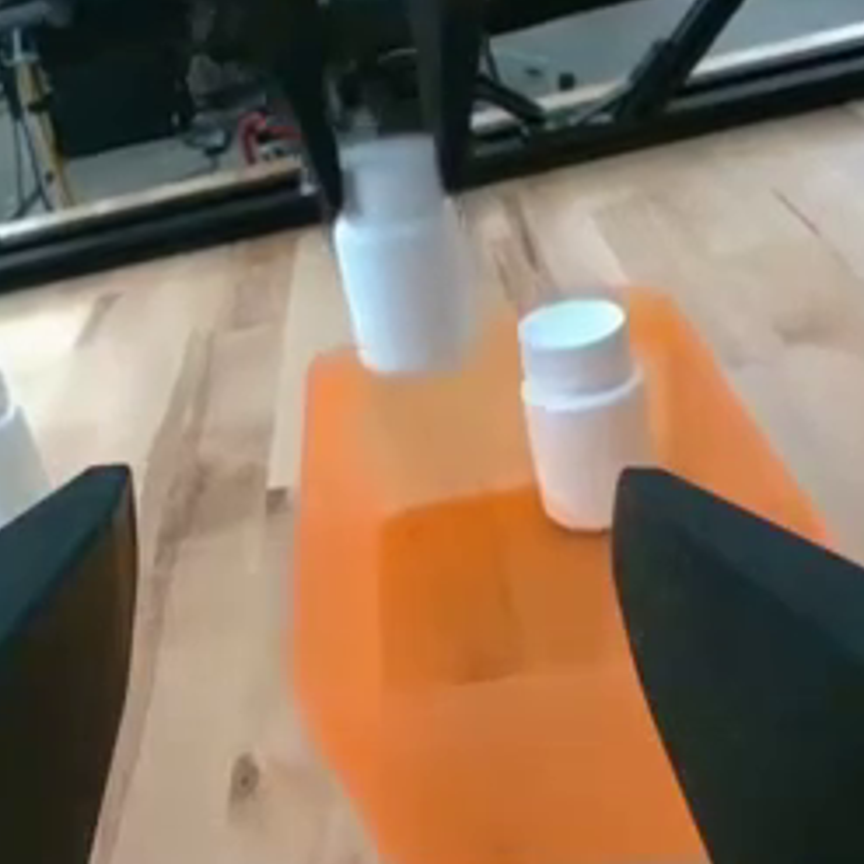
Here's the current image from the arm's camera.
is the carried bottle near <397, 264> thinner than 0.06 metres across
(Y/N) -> Y
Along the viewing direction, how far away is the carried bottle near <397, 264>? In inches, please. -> Approx. 14 inches
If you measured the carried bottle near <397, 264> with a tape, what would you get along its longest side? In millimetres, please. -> Approx. 77 millimetres
